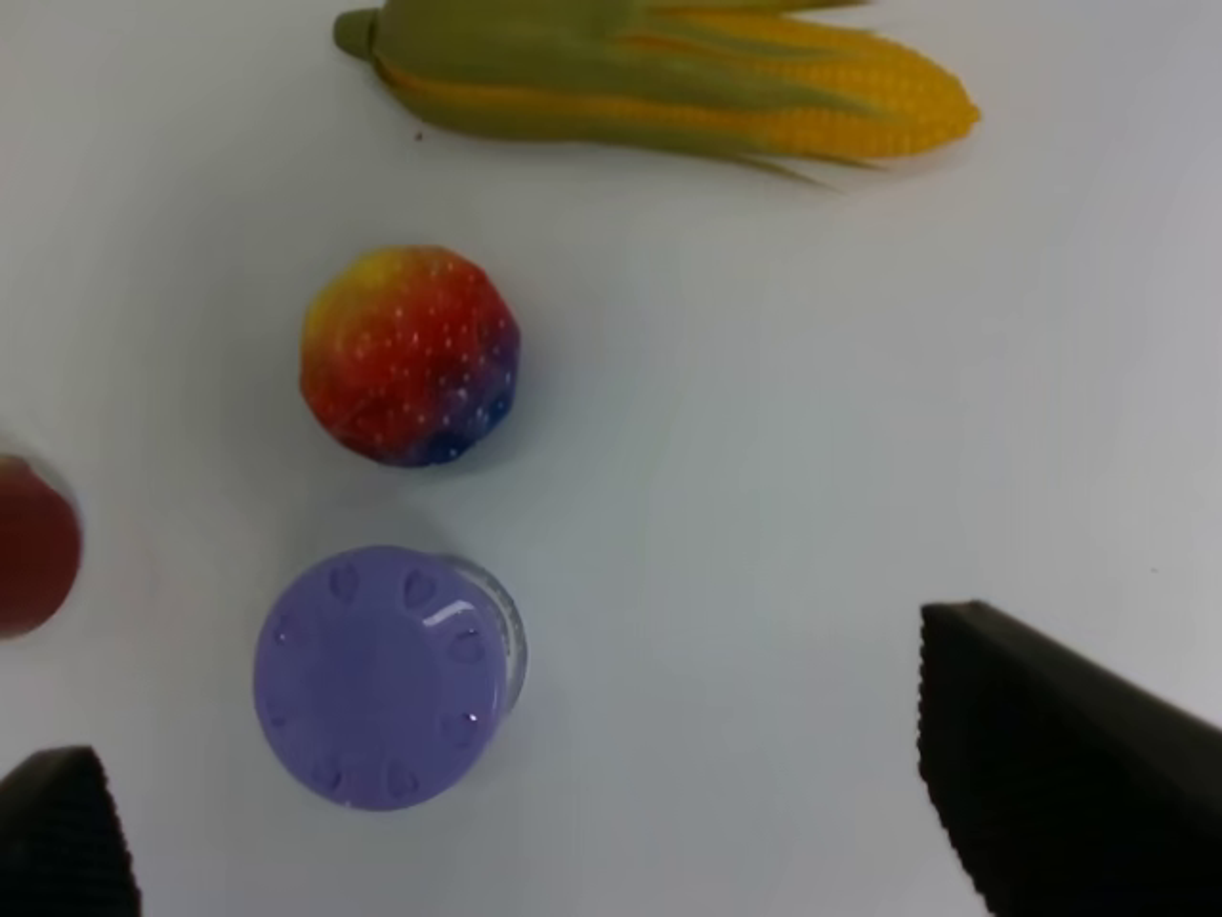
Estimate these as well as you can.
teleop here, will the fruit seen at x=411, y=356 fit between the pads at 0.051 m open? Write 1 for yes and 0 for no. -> 0
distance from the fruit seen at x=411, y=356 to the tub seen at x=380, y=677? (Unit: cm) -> 10 cm
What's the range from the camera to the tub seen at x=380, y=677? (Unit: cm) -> 34 cm
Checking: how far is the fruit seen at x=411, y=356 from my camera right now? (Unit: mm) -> 336 mm
